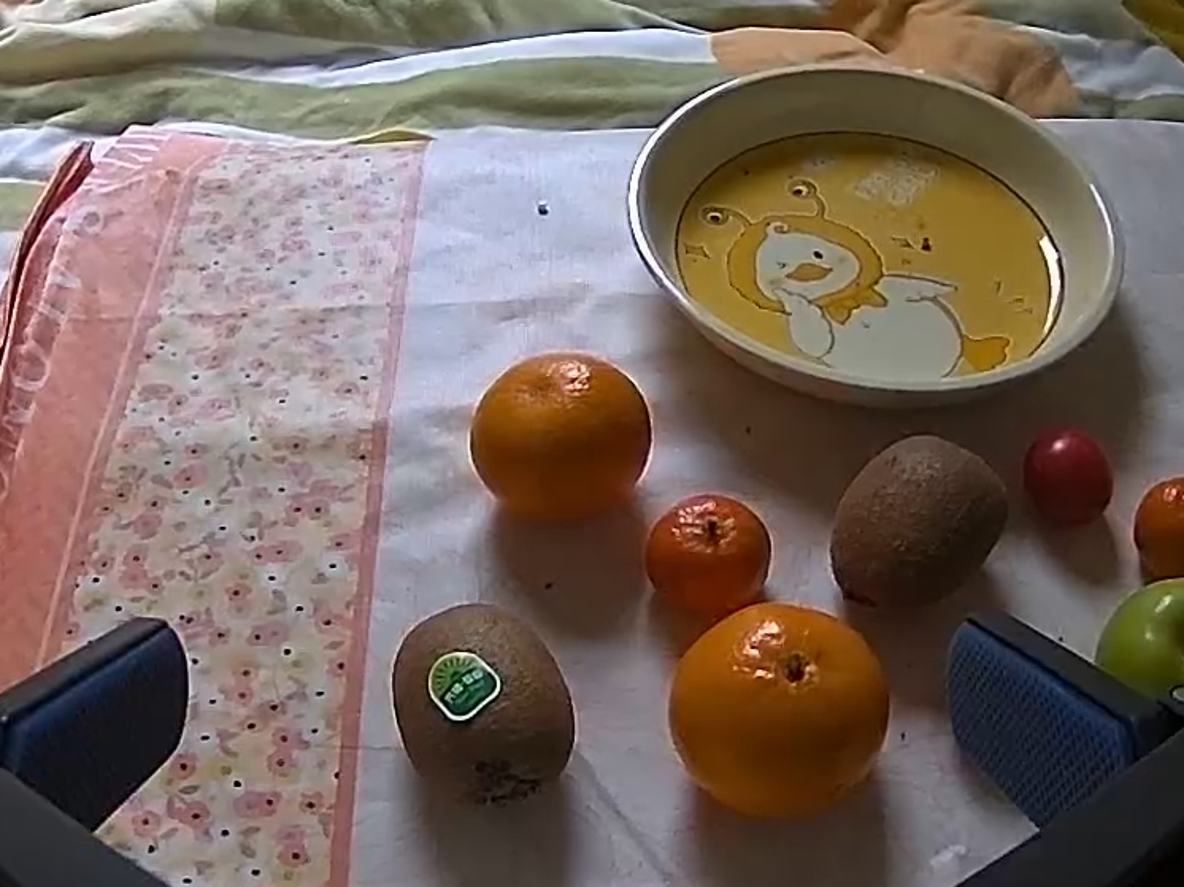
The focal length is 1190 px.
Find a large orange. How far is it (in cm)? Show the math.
Position in the image: (783, 708)
Edges: (670, 710), (888, 710)
Apparent span = 888 − 670 = 218 px
Physical span ≈ 6.0 cm
Distance = focal length × physical span / apparent span = 1190 × 6.0 / 218 = 32.8 cm
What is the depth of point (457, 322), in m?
0.472
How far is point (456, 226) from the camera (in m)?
0.512
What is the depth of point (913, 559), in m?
0.346
